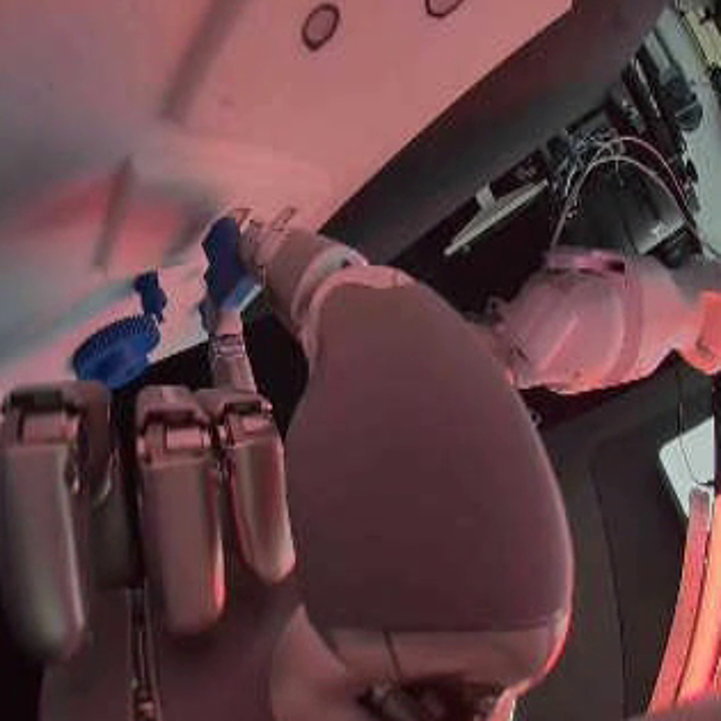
### Next, the distance between the surface at x=152, y=298 and the blue gear-like disc near x=113, y=351.
a) 9.8cm
b) 4.9cm
b) 4.9cm

### How far into the scene is the surface at x=394, y=140, counting from the camera?
a) 17.1cm
b) 10.1cm
a) 17.1cm

### Estimate the camera's range to the blue gear-like disc near x=113, y=351.
a) 20.3cm
b) 10.2cm
c) 7.3cm
d) 14.4cm
d) 14.4cm

### Which object, the surface at x=40, y=177 or the surface at x=321, y=140, has more distance to the camera?
a) the surface at x=40, y=177
b) the surface at x=321, y=140
b) the surface at x=321, y=140

### Estimate depth: the surface at x=85, y=250.
a) 4.7cm
b) 8.3cm
c) 14.4cm
d) 2.7cm
b) 8.3cm

### What's nearer the camera in this picture, the surface at x=152, y=298 or the surface at x=115, y=122?
a) the surface at x=152, y=298
b) the surface at x=115, y=122
b) the surface at x=115, y=122

### What's the depth of the surface at x=51, y=330 in this frame?
a) 9.9cm
b) 20.4cm
c) 14.2cm
a) 9.9cm

